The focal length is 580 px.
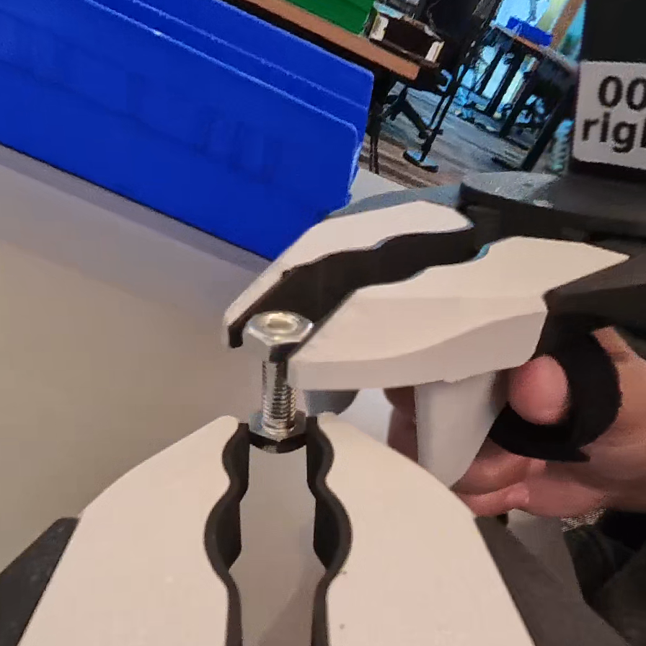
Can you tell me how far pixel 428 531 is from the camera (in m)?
0.087

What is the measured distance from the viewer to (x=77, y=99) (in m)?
0.401

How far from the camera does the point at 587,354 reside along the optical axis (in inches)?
6.07

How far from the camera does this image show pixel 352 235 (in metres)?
0.162

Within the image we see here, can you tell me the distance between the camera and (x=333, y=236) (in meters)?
0.162

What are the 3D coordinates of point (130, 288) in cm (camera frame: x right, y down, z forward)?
(-11.1, -1.5, 34.1)

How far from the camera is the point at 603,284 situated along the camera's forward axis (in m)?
0.137

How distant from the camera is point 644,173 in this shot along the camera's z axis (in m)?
0.207

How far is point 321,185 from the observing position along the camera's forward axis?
16.01 inches

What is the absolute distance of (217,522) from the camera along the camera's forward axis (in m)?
0.088
